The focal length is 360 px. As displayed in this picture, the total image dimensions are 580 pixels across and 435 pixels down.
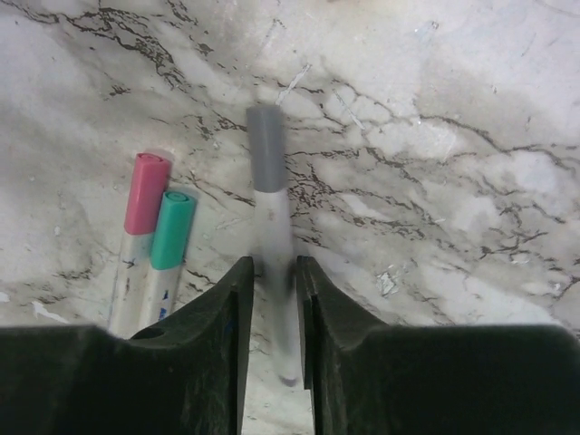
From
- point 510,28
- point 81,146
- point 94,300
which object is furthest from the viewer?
point 94,300

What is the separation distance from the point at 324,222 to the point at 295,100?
49 mm

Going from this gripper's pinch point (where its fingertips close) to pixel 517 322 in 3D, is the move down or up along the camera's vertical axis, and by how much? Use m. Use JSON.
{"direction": "down", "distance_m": 0.028}

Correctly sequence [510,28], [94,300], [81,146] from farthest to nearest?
[94,300], [81,146], [510,28]

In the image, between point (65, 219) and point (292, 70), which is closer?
point (292, 70)

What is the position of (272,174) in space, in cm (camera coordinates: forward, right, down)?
(13.2, -0.7, -1.7)

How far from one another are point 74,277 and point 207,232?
6.7cm

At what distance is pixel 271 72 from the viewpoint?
0.414 ft

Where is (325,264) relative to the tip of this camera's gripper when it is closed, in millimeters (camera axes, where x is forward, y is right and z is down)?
(2, 21, 1)

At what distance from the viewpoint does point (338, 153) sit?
13.5 centimetres

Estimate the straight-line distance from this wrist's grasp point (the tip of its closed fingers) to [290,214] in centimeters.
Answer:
2.2

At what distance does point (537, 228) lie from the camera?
142 mm

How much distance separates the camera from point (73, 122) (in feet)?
0.445

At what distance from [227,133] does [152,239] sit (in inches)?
2.11

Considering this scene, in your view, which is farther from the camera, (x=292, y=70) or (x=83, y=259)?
(x=83, y=259)

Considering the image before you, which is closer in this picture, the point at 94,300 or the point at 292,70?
the point at 292,70

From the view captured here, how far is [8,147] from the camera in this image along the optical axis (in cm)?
14.0

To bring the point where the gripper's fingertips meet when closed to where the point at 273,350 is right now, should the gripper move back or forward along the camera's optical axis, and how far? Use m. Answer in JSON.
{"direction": "forward", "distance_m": 0.019}

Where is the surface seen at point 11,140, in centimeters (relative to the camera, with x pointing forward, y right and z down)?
(13.9, -11.1, -3.1)

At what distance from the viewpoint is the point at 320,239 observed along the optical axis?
14.8 cm

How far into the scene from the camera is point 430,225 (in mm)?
143

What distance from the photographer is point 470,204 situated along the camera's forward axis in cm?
14.0

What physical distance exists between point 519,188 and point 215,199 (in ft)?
0.391

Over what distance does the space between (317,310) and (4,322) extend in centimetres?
16.6

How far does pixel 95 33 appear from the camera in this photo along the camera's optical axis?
0.409ft

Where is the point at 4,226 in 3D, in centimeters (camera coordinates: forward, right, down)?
(15.2, -12.4, 0.3)

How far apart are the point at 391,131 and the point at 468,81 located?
0.031 m
